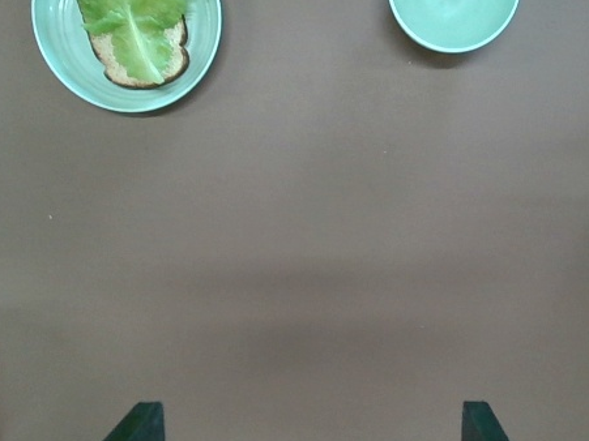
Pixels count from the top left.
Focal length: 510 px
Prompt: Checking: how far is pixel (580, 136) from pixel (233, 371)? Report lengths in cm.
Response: Around 48.9 centimetres, point to point.

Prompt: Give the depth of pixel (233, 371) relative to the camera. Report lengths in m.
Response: Around 0.615 metres.

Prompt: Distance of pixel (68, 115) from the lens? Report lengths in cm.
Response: Depth: 59.7 centimetres.

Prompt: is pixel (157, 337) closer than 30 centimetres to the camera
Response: No

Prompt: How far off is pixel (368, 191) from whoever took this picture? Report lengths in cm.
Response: About 57.1 centimetres.

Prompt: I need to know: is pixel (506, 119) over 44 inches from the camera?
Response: No

